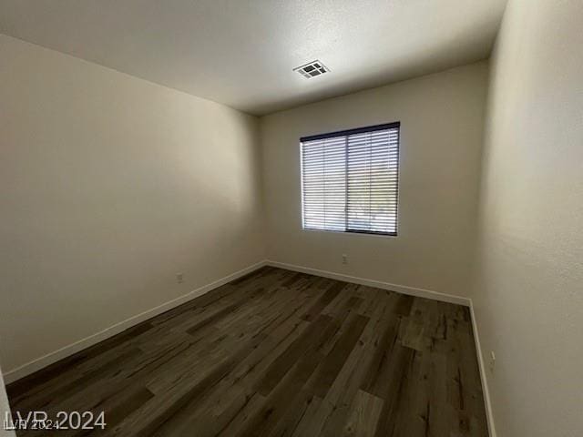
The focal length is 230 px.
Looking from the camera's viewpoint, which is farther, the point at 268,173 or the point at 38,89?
the point at 268,173

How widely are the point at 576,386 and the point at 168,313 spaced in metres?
3.11

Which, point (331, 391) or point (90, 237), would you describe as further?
point (90, 237)

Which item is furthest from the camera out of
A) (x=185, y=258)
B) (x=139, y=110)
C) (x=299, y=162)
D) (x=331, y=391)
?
(x=299, y=162)

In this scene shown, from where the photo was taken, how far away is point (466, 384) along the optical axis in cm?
161

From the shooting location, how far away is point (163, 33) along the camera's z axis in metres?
1.75

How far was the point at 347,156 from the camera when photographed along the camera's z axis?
3191 mm

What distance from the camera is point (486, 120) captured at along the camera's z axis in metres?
2.16

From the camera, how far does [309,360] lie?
189cm

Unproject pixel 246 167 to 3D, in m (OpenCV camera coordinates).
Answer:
(-0.74, -0.82, 3.74)

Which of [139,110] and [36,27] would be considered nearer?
[36,27]

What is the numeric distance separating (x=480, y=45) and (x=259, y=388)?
3.37 metres

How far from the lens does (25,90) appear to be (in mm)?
1773

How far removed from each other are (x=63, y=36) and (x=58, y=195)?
1225 mm

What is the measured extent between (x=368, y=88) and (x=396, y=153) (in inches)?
35.3

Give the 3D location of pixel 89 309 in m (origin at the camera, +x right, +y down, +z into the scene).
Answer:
(-1.89, 0.86, 2.15)

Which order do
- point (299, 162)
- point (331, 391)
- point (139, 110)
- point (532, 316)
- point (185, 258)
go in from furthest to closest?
point (299, 162), point (185, 258), point (139, 110), point (331, 391), point (532, 316)

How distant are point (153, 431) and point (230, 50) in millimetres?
2809

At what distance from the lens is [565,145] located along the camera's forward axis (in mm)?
670

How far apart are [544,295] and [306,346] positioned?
1.72 m

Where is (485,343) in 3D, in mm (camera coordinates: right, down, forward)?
(1410, 912, 1670)

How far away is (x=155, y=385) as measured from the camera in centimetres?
169

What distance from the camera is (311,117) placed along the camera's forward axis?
3.39 m
